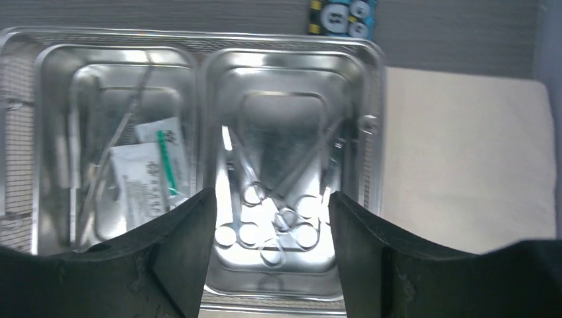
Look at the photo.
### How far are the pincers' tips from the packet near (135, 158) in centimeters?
22.4 cm.

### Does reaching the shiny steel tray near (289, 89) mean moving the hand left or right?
Right.

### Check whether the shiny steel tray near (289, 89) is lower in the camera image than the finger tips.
No.

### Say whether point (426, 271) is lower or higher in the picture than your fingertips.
Lower.

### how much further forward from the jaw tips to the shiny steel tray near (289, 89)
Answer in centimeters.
18.5 cm.

